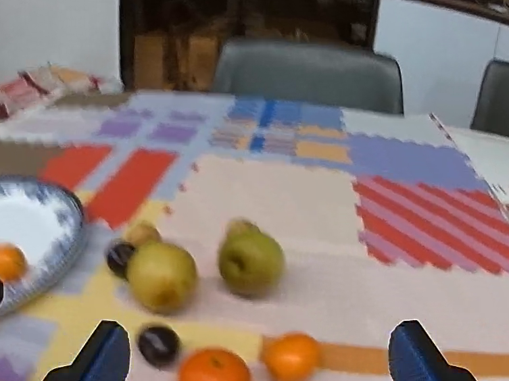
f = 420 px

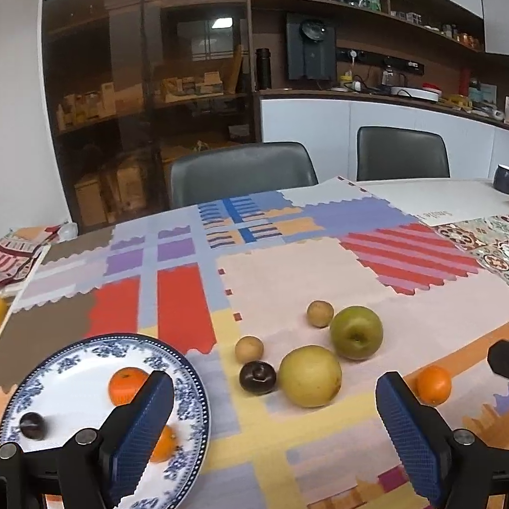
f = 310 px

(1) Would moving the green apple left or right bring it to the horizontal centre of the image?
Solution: left
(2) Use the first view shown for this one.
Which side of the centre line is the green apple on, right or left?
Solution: left
